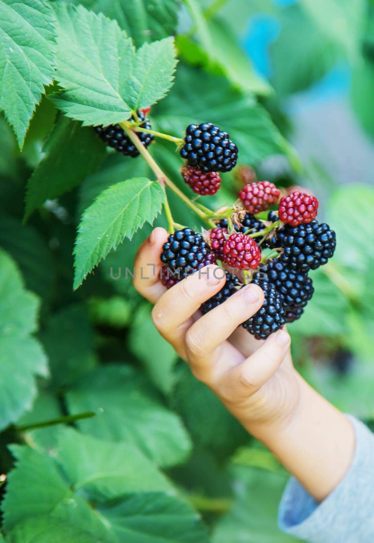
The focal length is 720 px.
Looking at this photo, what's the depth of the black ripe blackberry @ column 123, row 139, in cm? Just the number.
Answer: 29.3
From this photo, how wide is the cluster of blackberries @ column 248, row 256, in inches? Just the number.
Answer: 2.7
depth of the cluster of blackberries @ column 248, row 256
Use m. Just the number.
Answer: 0.270
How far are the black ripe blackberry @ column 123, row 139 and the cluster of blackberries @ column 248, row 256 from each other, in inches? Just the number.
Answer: 2.8
